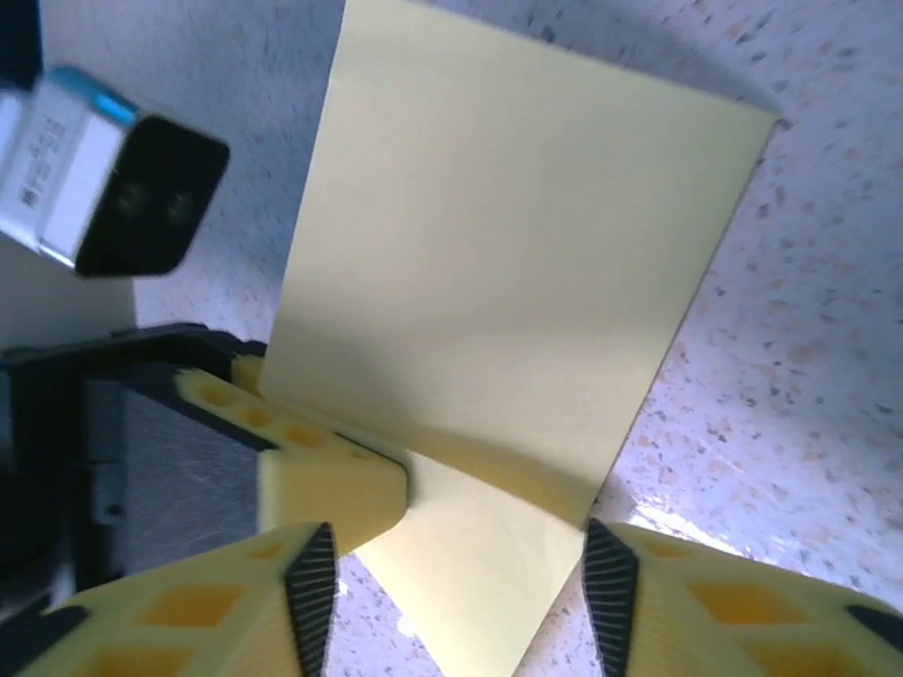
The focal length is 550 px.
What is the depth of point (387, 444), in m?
0.15
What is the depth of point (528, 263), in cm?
14.1
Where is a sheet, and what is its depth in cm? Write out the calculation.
Pixel: (494, 255)
Edge pixels: (282, 291), (640, 403)
Span in the image = sqrt((640 - 282)**2 + (403 - 291)**2) = 375 px
Physical span ~ 10.0 cm
Distance from the camera = focal length * physical span / span in the image = 550 * 10.0 / 375 = 14.7 cm
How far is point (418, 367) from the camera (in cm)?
15.1
